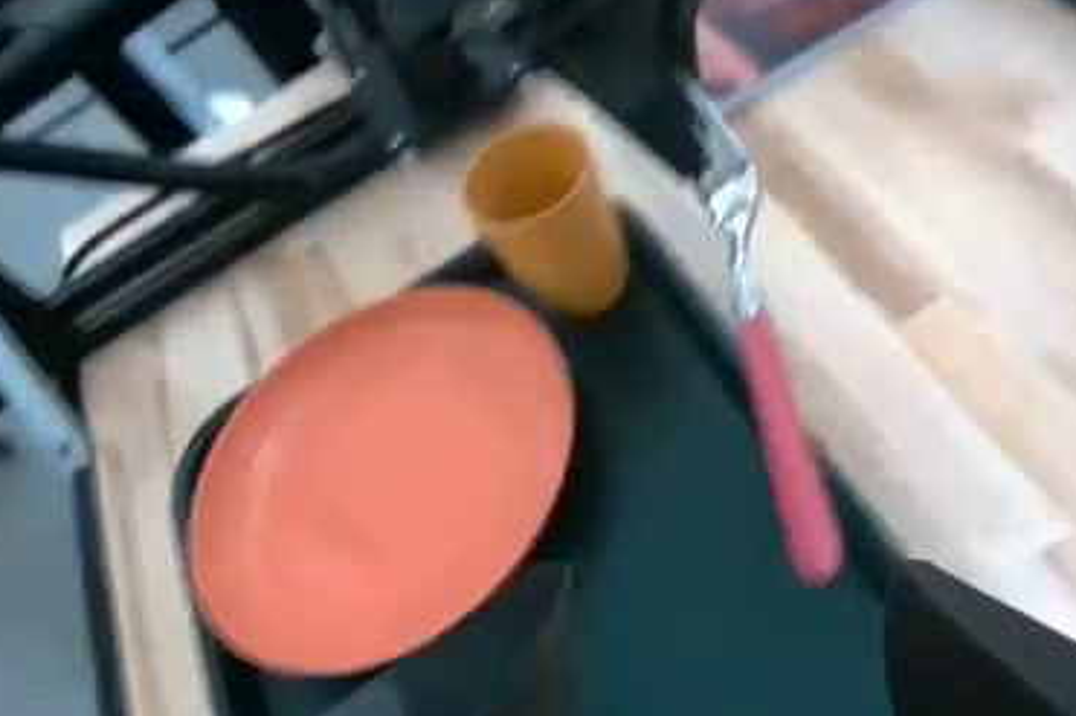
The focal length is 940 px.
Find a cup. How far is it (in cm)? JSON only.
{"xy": [549, 224], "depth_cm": 52.4}
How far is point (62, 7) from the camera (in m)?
0.994
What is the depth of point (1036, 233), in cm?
52.9
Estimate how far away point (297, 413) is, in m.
0.627
